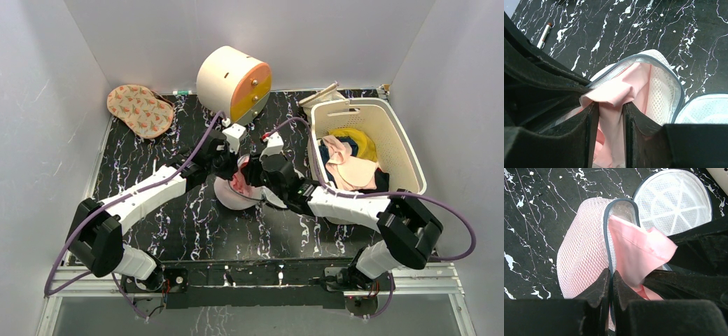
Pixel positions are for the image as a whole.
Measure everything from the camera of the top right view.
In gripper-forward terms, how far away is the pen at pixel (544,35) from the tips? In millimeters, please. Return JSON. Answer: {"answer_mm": 290}
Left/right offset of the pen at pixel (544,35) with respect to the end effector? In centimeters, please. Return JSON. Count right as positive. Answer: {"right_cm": -18.9}
